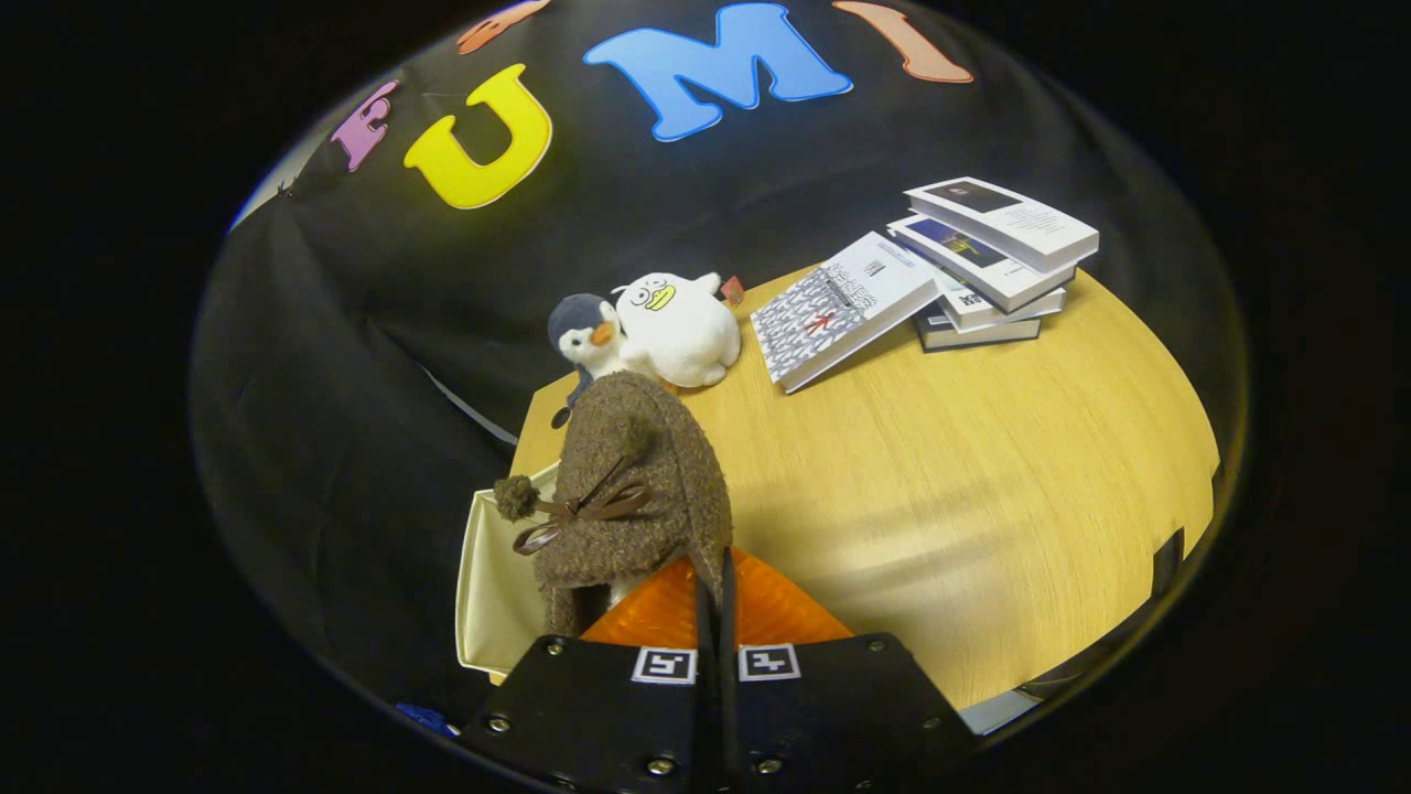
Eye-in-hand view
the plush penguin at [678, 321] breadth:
16 cm
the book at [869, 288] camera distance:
39 cm
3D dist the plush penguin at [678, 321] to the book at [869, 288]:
25 cm
